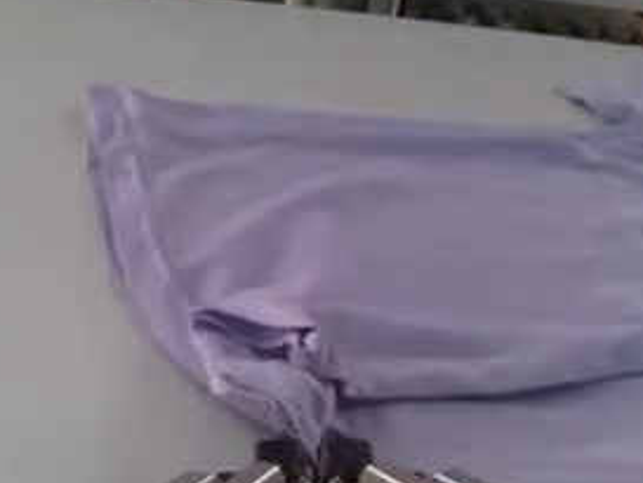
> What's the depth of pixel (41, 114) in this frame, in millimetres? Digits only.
400
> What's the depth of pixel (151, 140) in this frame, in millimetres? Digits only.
385
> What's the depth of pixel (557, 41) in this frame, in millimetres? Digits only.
686
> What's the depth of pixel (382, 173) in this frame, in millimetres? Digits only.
415
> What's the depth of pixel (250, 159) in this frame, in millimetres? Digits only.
398
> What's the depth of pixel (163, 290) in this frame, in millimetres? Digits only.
295
